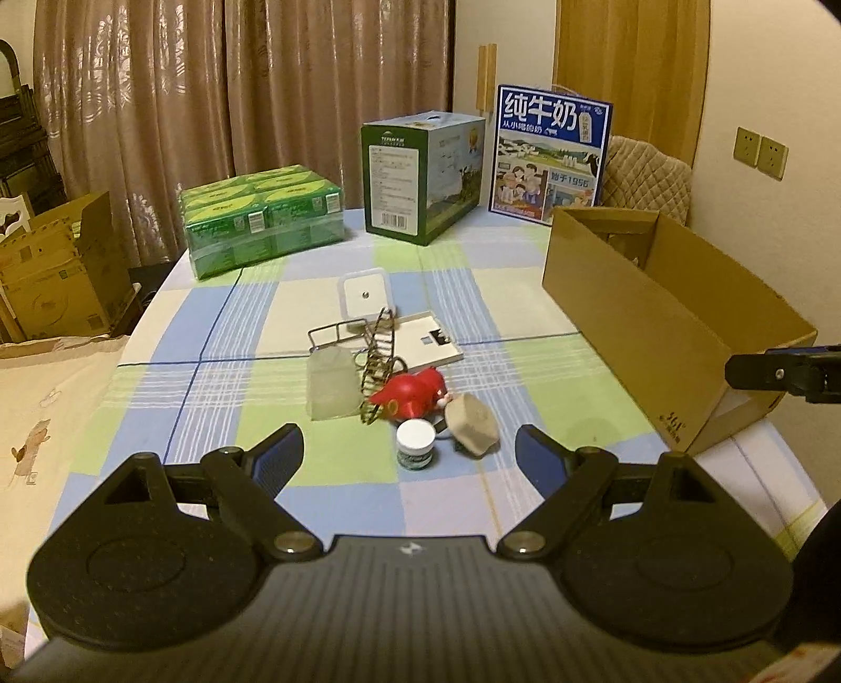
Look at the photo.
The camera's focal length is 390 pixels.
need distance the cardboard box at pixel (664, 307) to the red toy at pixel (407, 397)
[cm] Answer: My estimate is 25.3 centimetres.
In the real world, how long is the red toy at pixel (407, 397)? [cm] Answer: About 7.0 centimetres.
